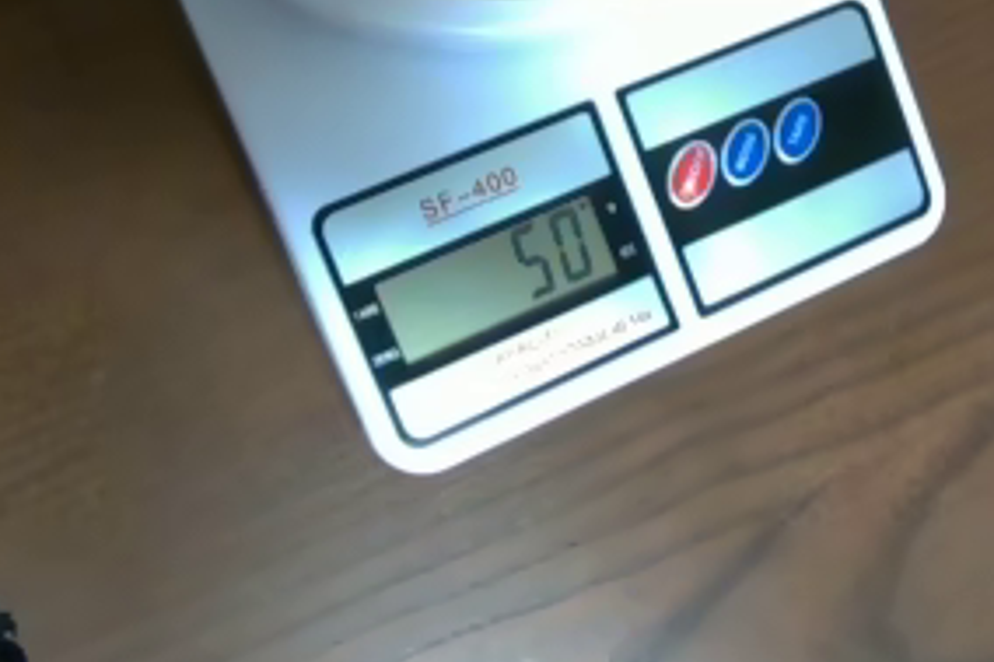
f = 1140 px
### Next: overall length of the display.
5 cm.

### Measure the width of the display from the image.
2 cm.

